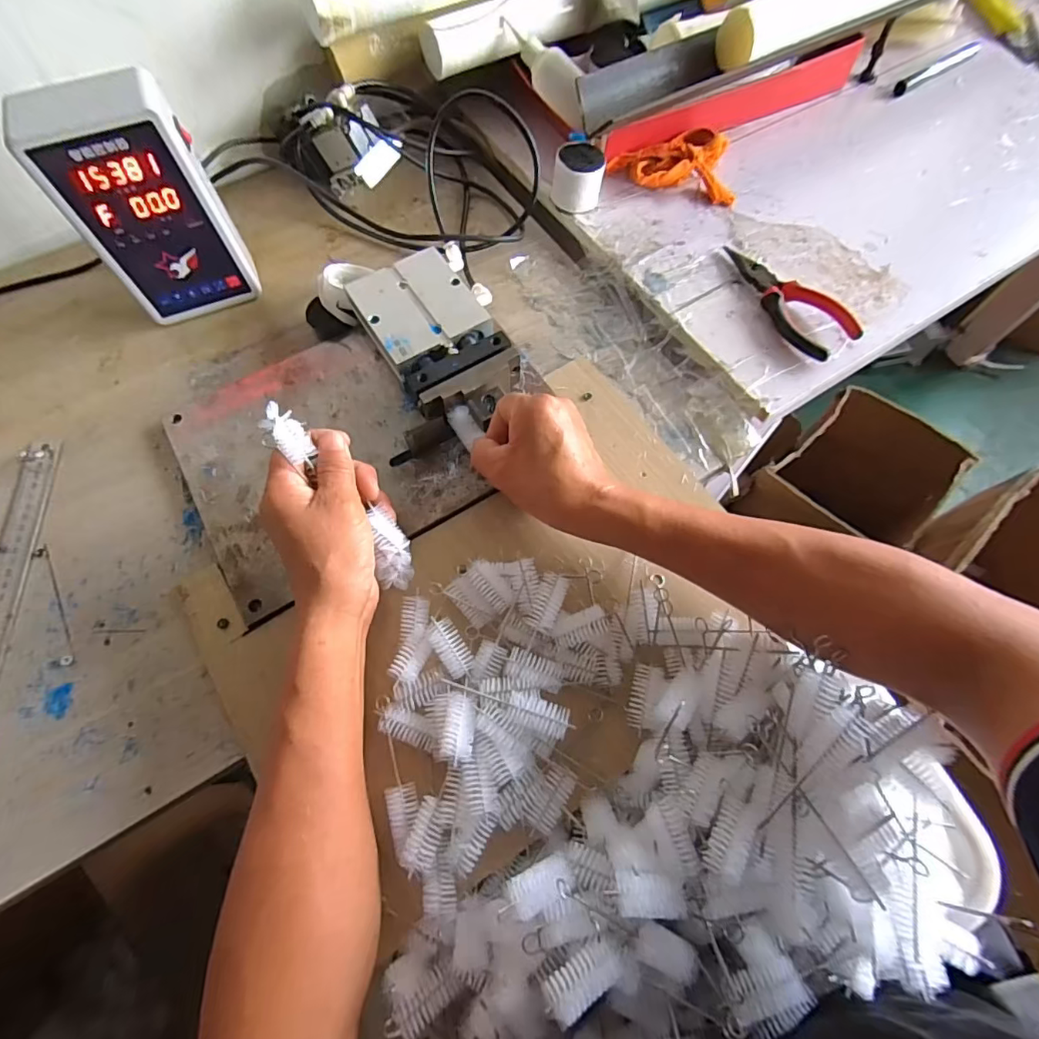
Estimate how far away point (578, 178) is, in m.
0.527
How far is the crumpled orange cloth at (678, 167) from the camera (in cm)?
57.9
